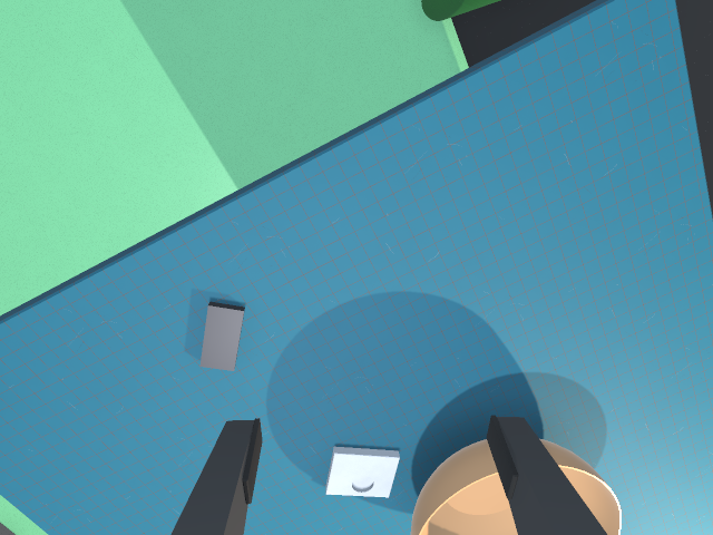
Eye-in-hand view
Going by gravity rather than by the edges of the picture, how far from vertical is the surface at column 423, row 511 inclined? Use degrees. 6 deg
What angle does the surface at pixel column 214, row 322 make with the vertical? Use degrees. 90 deg
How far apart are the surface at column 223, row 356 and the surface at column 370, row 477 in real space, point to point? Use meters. 0.20 meters
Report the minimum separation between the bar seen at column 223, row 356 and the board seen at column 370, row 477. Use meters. 0.13 meters
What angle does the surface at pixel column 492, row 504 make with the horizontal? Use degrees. 0 deg
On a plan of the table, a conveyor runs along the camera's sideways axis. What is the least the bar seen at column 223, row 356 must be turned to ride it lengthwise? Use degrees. 77 deg
